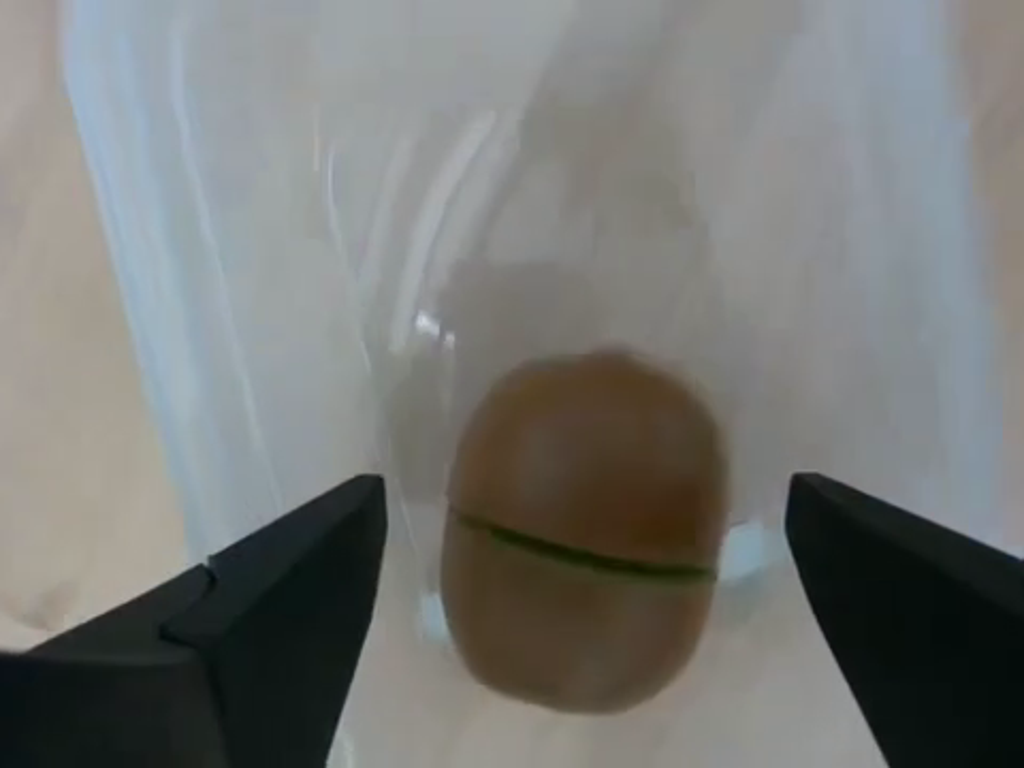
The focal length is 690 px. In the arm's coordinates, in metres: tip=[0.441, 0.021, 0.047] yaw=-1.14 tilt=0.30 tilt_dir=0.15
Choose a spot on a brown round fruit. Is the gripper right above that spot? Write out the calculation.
Brown round fruit: pixel (577, 532)
Where the gripper would land: (594, 510)
Error right in the picture ≈ -0.003 m
Error up in the picture ≈ -0.003 m
Picture right, in the arm's axes = (cos(yaw), sin(yaw)) = (cos(-1.14), sin(-1.14)) = (0.418, -0.909)
Picture up, in the arm's axes = (-sin(yaw), cos(yaw)) = (0.909, 0.418)
Move = error right · picture right + error up · picture up = -0.003 · (0.418, -0.909) + (-0.003) · (0.909, 0.418) = (-0.004, 0.001) m
Target = tip + move = (0.441, 0.021) + (-0.004, 0.001) = (0.437, 0.022) m
Length of the move = √((-0.004)² + 0.001²) = 0.004 m
Lined up (within 0.02 m)? 0.004 < 0.02, so yes
